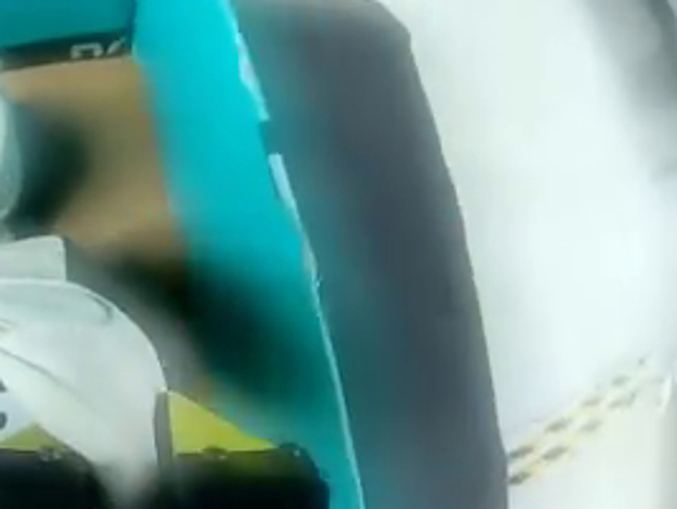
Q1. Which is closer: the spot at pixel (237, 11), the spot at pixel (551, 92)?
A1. spot at pixel (237, 11)

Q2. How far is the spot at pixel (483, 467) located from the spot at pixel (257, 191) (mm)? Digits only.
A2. 294

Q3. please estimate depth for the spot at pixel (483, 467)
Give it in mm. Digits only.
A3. 358

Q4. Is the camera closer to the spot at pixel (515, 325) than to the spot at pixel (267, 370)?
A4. Nope

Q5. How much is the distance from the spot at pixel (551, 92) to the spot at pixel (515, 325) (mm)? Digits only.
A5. 741

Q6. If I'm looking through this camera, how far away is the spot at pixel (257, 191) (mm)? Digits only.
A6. 161

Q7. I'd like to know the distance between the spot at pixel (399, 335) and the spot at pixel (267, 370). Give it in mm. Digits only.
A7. 155

